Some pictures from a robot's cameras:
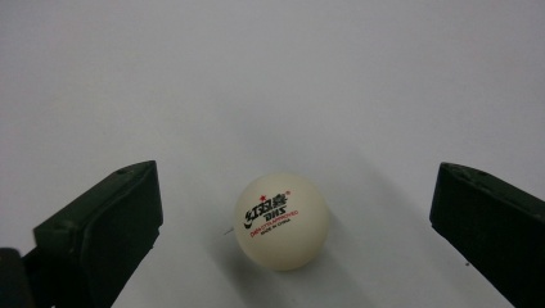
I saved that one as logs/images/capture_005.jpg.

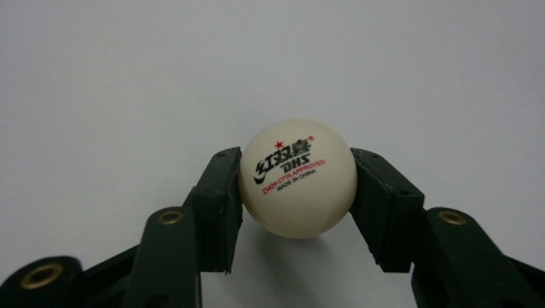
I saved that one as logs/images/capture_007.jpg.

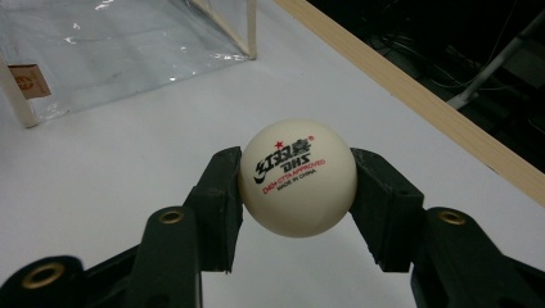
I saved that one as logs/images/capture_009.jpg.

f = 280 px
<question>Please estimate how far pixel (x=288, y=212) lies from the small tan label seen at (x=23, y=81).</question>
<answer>Somewhere around 25.4 cm.</answer>
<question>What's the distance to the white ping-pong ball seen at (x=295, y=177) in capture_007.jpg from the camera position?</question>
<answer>Depth: 6.9 cm.</answer>
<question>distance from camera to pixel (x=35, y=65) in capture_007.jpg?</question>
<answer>That's 15.2 cm.</answer>
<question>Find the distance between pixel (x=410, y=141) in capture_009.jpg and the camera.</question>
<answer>Around 31.1 cm.</answer>
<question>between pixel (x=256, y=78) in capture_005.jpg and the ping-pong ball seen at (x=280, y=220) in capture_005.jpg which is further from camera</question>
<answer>It would be pixel (x=256, y=78) in capture_005.jpg.</answer>
